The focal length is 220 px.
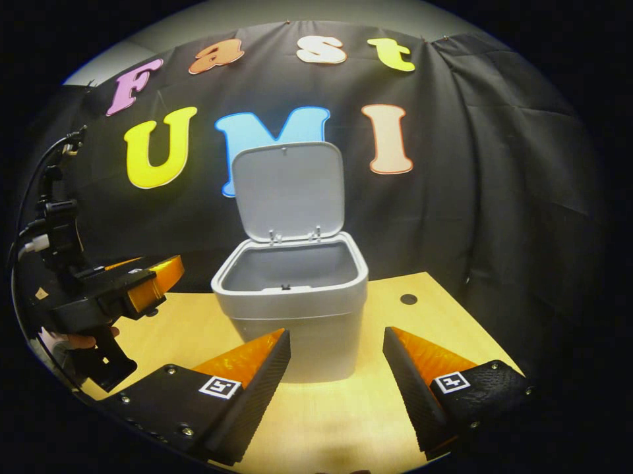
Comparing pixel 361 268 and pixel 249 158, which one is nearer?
pixel 361 268

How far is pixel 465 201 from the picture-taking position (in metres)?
0.702

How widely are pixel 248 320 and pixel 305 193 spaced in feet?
0.854

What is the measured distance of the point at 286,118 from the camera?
55.9 centimetres

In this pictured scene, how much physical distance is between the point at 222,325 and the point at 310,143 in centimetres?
54.6

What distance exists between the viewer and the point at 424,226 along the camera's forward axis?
72.1 cm

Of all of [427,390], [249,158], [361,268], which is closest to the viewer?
[427,390]

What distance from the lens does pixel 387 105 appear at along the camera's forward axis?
0.576m

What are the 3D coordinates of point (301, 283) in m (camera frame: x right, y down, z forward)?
(-0.034, 0.116, 0.454)

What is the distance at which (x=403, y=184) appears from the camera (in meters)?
0.667

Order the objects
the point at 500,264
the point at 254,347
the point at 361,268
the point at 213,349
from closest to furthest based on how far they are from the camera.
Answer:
the point at 254,347, the point at 361,268, the point at 213,349, the point at 500,264

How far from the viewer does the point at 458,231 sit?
0.740 metres

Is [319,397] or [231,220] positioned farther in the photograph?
[231,220]

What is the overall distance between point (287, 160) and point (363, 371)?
506mm

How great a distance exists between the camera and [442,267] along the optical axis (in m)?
0.783

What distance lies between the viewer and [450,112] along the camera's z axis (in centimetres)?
58.6

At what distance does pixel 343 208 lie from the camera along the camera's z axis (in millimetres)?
398

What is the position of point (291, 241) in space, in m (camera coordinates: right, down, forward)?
(-0.049, 0.011, 0.415)

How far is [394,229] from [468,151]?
52.1 centimetres

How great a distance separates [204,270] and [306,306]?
0.571 meters

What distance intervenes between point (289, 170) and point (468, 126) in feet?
2.764

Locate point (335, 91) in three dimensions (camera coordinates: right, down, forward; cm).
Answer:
(4.8, -56.4, 54.7)
